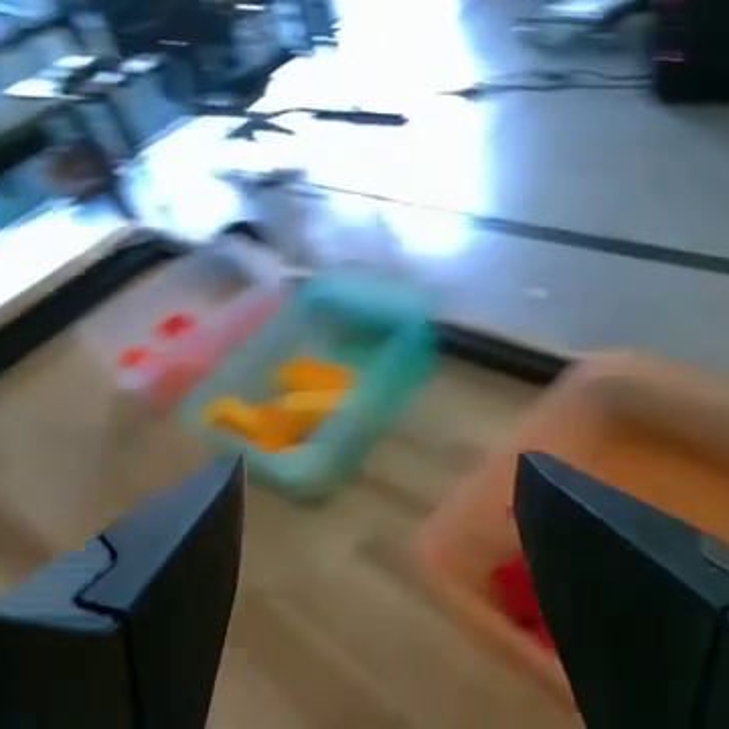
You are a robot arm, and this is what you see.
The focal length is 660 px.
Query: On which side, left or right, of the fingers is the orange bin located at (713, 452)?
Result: Confirmed: right.
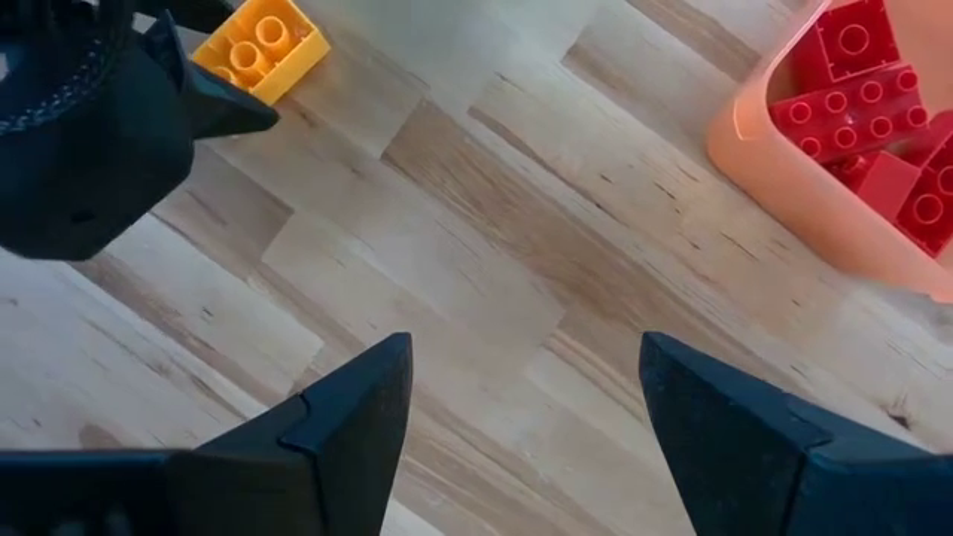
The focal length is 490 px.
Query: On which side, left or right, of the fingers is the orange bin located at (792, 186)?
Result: Confirmed: right.
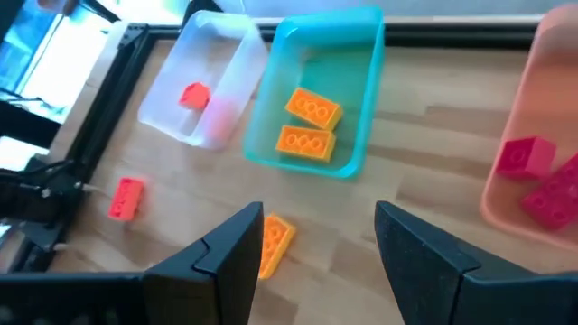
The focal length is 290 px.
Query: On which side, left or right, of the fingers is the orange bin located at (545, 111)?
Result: Confirmed: right.
